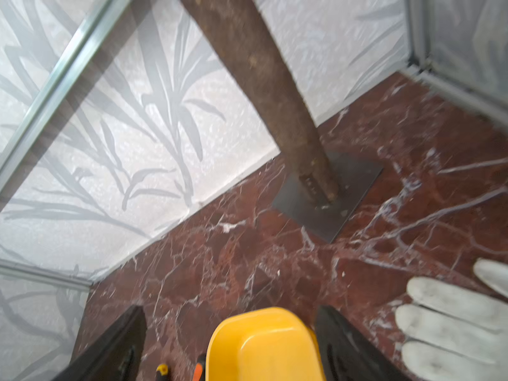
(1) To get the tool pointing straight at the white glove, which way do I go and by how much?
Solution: right 0.24 metres, down 0.12 metres
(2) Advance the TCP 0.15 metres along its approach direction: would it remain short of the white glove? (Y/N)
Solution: N
